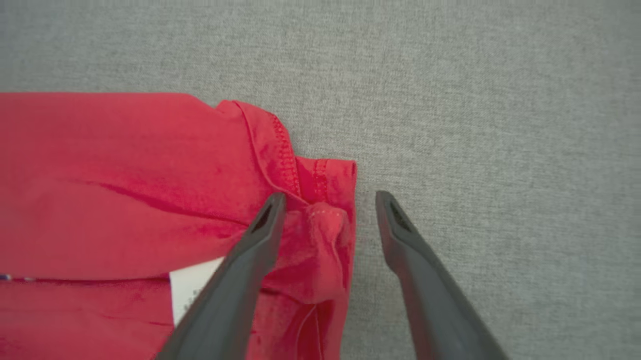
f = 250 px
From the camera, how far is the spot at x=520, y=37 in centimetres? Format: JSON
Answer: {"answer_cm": 13.3}
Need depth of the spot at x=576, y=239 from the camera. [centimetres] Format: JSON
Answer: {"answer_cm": 11.3}
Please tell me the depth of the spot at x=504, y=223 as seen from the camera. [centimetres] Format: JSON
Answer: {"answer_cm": 11.5}
